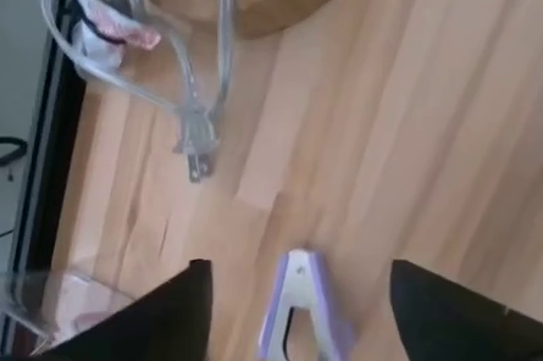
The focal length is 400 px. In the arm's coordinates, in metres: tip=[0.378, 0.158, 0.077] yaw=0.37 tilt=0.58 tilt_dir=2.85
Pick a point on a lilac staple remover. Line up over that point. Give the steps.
Lilac staple remover: at (299, 284)
Where the gripper would land: (375, 253)
Offset right in the picture ~ -0.033 m
Offset up in the picture ~ -0.016 m
Picture right, in the arm's axes = (cos(yaw), sin(yaw)) = (cos(0.37), sin(0.37)) = (0.932, 0.362)
Picture up, in the arm's axes = (-sin(yaw), cos(yaw)) = (-0.362, 0.932)
Move = offset right * picture right + offset up * picture up = -0.033 * (0.932, 0.362) + (-0.016) * (-0.362, 0.932) = (-0.025, -0.027) m
Target = tip + move = (0.378, 0.158) + (-0.025, -0.027) = (0.353, 0.131) m
Distance to move = sqrt((-0.025)**2 + (-0.027)**2) = 0.037 m
Lined up before moving (within 0.02 m)? 0.037 >= 0.02, so no
